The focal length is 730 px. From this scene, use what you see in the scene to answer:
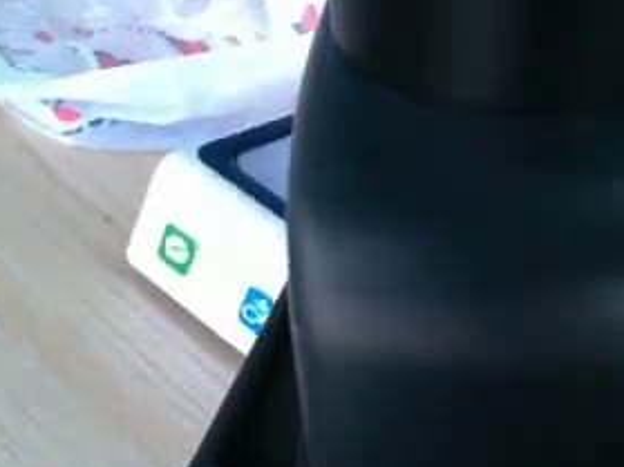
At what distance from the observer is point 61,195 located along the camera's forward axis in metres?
0.37

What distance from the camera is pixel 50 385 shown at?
0.27m

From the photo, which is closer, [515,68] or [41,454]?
[515,68]

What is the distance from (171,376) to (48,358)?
0.04 meters

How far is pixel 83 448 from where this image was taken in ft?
0.81

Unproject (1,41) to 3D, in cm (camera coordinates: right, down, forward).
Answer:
(-19.0, -11.8, 49.3)

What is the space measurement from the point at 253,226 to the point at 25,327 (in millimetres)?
92

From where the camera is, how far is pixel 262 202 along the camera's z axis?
29.4 cm

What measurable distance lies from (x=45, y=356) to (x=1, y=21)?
0.32 m

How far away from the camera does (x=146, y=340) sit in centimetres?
30.0

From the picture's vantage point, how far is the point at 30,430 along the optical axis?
0.813 ft

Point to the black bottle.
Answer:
[528, 271]

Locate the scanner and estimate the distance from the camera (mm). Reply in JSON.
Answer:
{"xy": [220, 244], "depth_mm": 296}

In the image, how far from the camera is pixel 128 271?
0.33 metres

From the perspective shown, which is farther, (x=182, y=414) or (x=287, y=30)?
(x=287, y=30)

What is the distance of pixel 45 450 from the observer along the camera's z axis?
0.24 m

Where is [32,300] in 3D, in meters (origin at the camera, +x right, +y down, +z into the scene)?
(-0.108, 0.027, 0.301)

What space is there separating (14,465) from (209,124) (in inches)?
9.52
